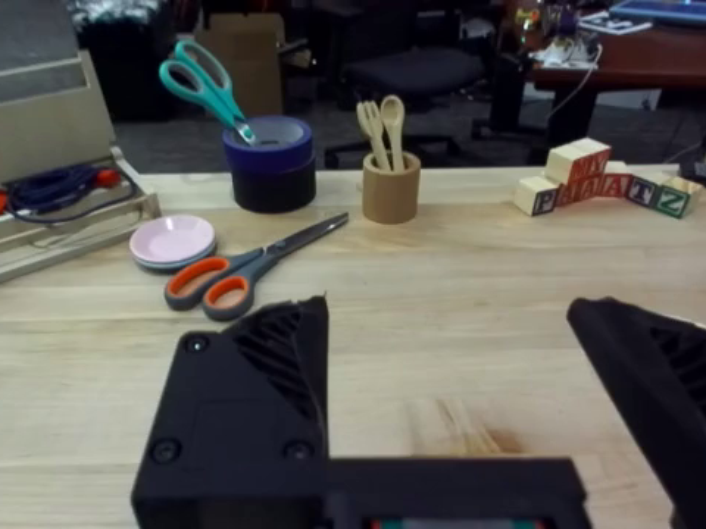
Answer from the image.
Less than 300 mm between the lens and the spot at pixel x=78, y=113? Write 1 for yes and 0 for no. 0
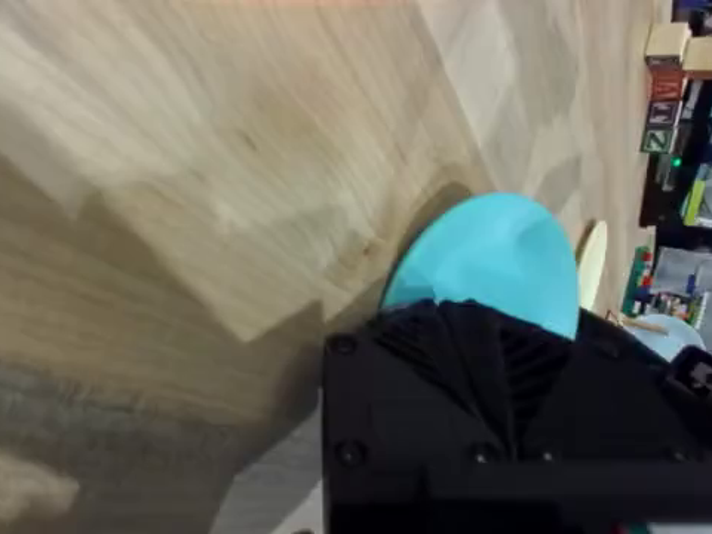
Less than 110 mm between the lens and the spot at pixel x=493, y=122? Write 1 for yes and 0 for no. 0
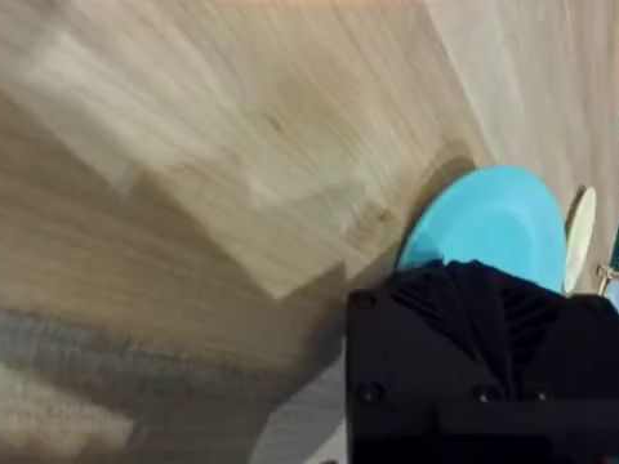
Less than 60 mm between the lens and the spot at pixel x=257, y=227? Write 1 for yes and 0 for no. 0
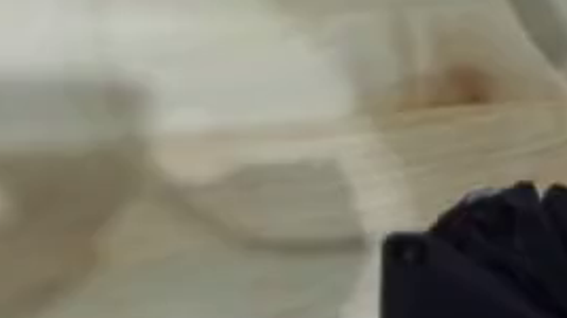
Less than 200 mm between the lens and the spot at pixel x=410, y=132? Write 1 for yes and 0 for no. 0
